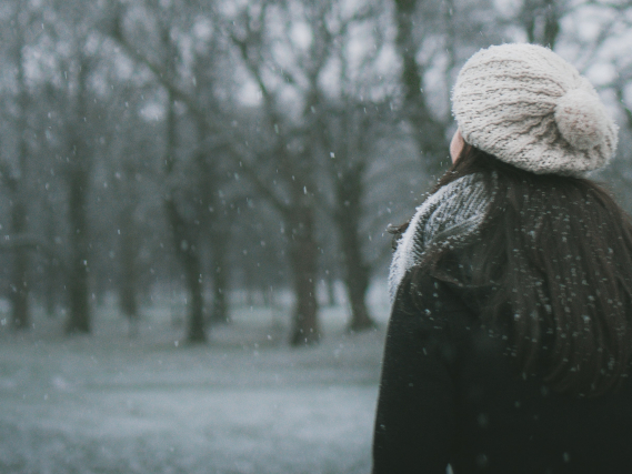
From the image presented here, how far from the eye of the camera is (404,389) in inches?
52.8

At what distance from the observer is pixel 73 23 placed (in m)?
17.4

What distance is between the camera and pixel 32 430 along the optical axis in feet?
28.3

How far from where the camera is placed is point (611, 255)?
55.7 inches

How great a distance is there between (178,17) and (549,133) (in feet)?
53.2

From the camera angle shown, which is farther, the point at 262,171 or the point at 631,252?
the point at 262,171

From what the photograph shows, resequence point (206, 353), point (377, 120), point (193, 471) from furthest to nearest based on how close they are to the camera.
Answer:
point (206, 353)
point (377, 120)
point (193, 471)

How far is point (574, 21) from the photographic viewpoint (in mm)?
10999

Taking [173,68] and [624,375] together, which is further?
[173,68]

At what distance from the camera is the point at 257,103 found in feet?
58.3

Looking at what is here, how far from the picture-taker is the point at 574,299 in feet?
4.39

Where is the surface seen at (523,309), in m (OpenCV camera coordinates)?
(0.35, 0.12, 1.31)

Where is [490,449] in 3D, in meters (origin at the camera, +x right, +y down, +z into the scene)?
(0.31, 0.38, 1.38)

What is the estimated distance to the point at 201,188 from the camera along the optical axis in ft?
66.7

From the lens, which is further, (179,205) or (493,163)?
(179,205)

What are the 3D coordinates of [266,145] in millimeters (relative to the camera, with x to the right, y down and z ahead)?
(-1037, -1943, 17015)

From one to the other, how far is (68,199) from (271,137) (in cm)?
876

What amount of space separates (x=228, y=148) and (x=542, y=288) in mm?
15556

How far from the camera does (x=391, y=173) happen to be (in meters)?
21.5

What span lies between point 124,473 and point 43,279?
24.1 m

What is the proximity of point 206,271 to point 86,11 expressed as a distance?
1942cm

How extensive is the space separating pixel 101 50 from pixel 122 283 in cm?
2151

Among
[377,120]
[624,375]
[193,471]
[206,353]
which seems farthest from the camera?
[206,353]
